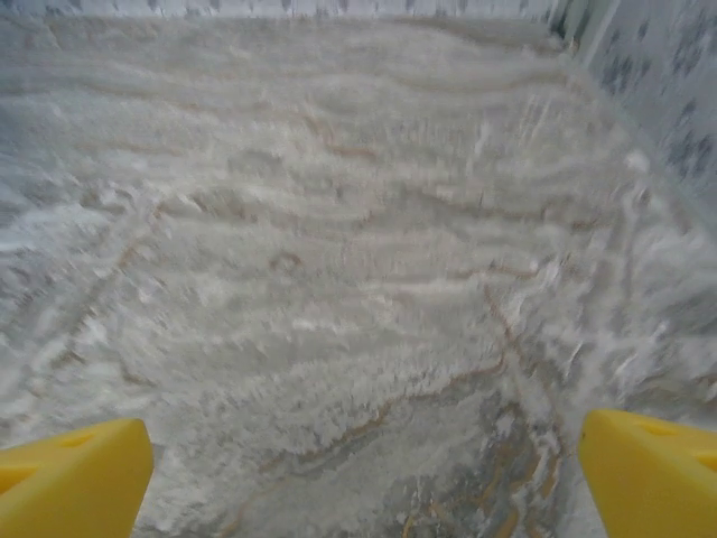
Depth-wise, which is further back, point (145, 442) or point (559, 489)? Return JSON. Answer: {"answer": "point (559, 489)"}
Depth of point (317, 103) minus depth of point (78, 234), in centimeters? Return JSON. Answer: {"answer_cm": 8.0}
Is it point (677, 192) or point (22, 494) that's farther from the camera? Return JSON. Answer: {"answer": "point (677, 192)"}
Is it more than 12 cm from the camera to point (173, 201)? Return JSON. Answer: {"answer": true}
